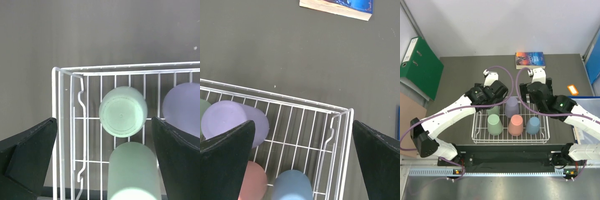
By my estimate, the rack floor at 311,125 is 401 mm from the camera.
The depth of the spot at pixel 273,135 exceeds that of the spot at pixel 217,180 by 302 mm.
Between the spot at pixel 342,125 and the spot at pixel 377,139, the one that comes first in depth is the spot at pixel 377,139.
Comparing the spot at pixel 320,168 and the spot at pixel 232,21, the smaller distance from the camera belongs to the spot at pixel 320,168.
Looking through the camera, the spot at pixel 309,141 is about 388 mm away.
